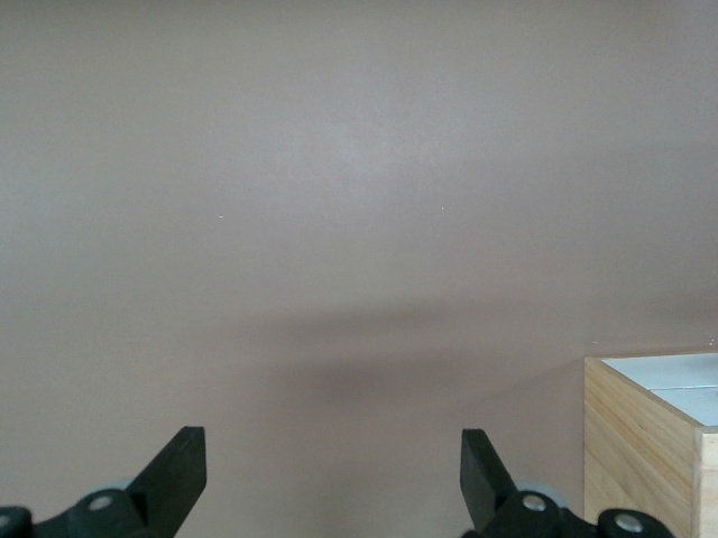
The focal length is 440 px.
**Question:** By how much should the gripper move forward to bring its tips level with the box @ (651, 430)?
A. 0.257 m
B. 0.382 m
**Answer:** A.

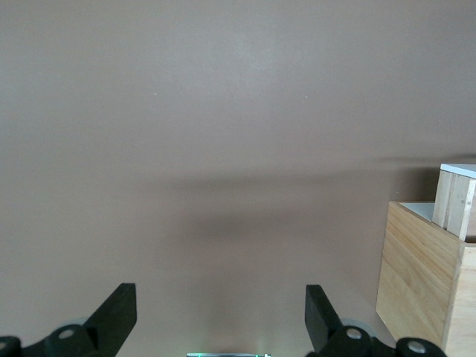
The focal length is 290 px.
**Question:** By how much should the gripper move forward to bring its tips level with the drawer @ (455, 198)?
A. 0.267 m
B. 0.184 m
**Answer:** A.

